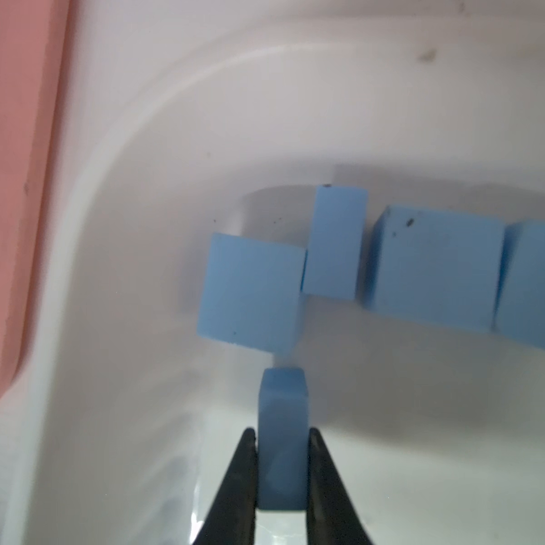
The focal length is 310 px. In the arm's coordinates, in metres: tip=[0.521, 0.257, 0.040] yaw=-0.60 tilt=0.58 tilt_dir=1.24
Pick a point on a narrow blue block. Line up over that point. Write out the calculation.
Narrow blue block: at (283, 405)
Where the gripper would land: (282, 443)
Offset right in the picture ≈ 0.001 m
Offset up in the picture ≈ 0.014 m
Picture right, in the arm's axes = (cos(yaw), sin(yaw)) = (cos(-0.60), sin(-0.60)) = (0.825, -0.565)
Picture up, in the arm's axes = (-sin(yaw), cos(yaw)) = (0.565, 0.825)
Move = offset right × picture right + offset up × picture up = 0.001 × (0.825, -0.565) + 0.014 × (0.565, 0.825) = (0.009, 0.011) m
New position = tip + move = (0.521, 0.257) + (0.009, 0.011) = (0.530, 0.268) m
Length of the move = √(0.009² + 0.011²) = 0.014 m
Lined up to begin with (within 0.02 m)? 0.014 < 0.02, so yes
